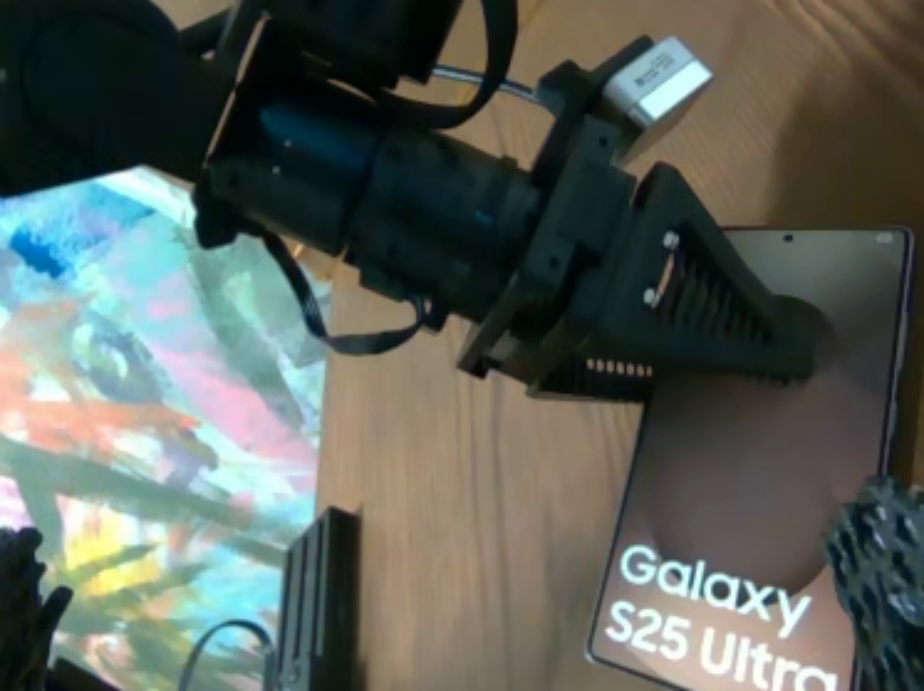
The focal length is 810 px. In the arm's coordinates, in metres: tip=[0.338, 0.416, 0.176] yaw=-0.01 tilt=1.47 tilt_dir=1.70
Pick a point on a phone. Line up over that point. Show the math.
Phone: at (722, 620)
Going straight down, the gripper lands: below the image
Gap right in the image ≈ -0.051 m
Gap up in the image ≈ 0.081 m
Image right, in the arm's axes = (cos(yaw), sin(yaw)) = (cos(-0.01), sin(-0.01)) = (1.000, -0.010)
Image up, in the arm's axes = (-sin(yaw), cos(yaw)) = (0.010, 1.000)
Move = gap right × image right + gap up × image up = -0.051 × (1.000, -0.010) + 0.081 × (0.010, 1.000) = (-0.050, 0.082) m
New position = tip + move = (0.338, 0.416) + (-0.050, 0.082) = (0.288, 0.498) m
Length of the move = √((-0.050)² + 0.082²) = 0.096 m
Lined up to begin with (within 0.02 m)? 0.096 ≥ 0.02, so no
